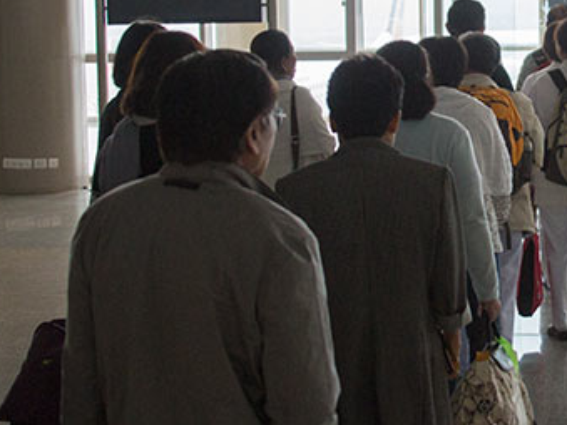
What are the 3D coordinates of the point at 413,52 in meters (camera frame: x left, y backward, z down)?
(-0.41, -4.62, -0.50)

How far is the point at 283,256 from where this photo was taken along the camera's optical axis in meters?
2.52

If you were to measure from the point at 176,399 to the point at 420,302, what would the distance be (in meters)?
1.09

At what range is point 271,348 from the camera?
2527 millimetres

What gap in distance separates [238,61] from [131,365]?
59cm

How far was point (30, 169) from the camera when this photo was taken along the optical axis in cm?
1688

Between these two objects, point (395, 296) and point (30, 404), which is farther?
point (30, 404)

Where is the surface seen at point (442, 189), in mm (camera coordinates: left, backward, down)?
(-384, -3540, -55)

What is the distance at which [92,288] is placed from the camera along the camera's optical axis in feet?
8.77

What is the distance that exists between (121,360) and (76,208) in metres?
12.8

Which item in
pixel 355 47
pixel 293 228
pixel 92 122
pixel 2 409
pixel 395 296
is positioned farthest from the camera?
pixel 92 122

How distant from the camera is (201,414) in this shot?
8.40 feet

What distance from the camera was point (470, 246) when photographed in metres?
4.35

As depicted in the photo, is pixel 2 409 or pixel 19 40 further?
pixel 19 40

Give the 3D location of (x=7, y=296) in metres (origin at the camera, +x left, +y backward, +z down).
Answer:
(1.77, -9.40, 0.54)

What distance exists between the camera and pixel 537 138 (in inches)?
269

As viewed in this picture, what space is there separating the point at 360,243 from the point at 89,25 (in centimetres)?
1788

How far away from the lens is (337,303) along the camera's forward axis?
11.6 feet

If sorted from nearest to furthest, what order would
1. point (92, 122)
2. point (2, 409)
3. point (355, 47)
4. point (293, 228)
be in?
point (293, 228), point (2, 409), point (355, 47), point (92, 122)

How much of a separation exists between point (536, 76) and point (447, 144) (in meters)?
3.04

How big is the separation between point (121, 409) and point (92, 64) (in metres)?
18.1

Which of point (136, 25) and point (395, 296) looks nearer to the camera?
point (395, 296)

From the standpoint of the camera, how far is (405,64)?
465 centimetres
